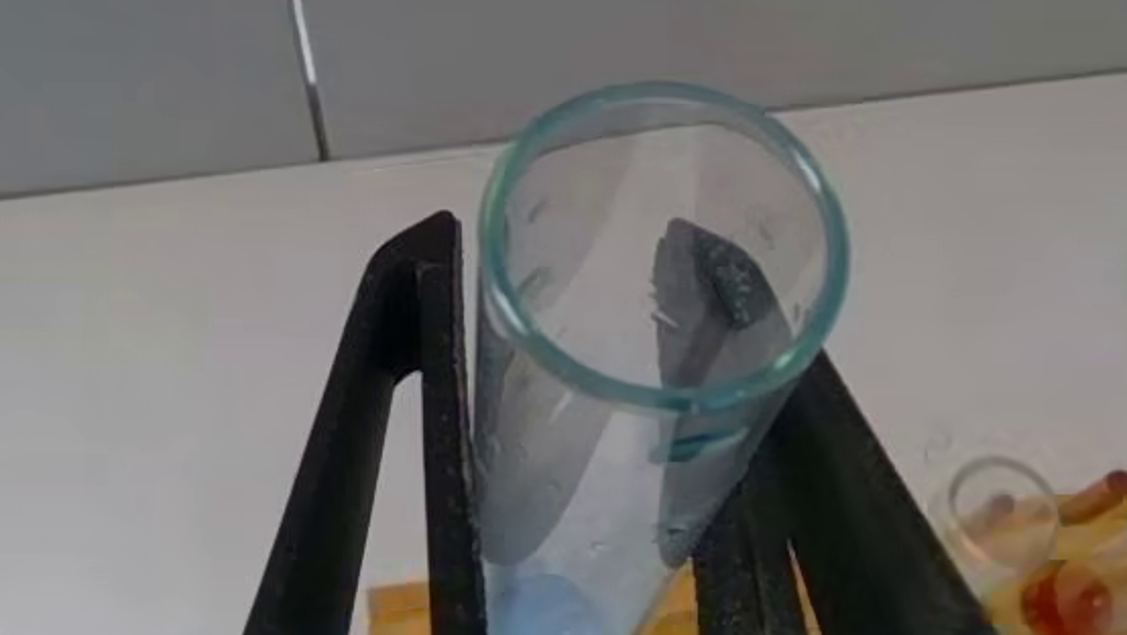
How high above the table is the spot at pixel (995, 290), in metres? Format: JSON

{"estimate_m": 0.000}

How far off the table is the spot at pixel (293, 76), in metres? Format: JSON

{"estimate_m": 0.052}

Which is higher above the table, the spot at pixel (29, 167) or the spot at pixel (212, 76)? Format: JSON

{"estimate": "spot at pixel (212, 76)"}

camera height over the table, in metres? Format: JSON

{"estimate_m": 0.393}

